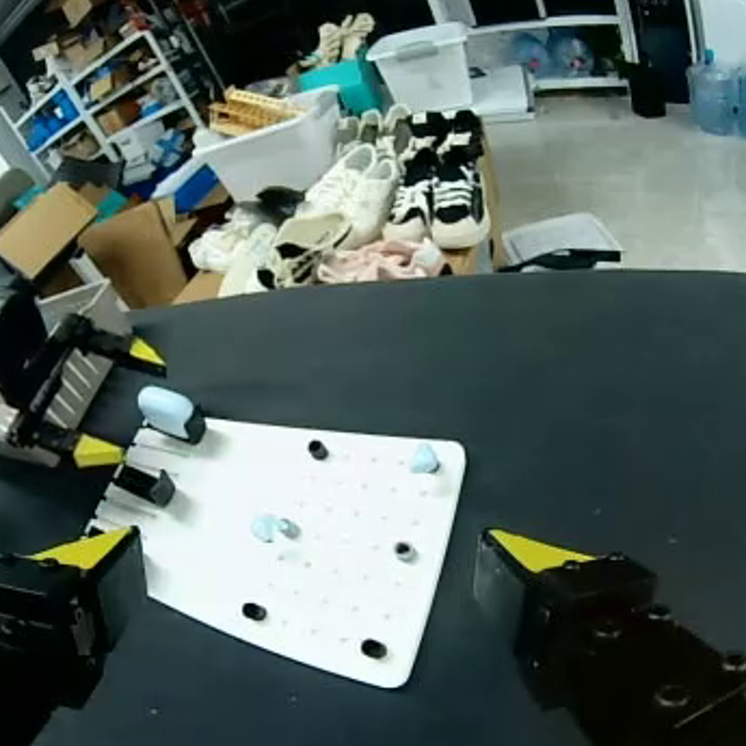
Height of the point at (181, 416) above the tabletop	0.048 m
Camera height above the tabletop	0.268 m
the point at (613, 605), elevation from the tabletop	0.184 m
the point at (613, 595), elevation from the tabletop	0.185 m
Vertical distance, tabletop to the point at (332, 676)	0.000 m
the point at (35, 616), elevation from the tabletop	0.219 m
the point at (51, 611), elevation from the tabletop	0.218 m
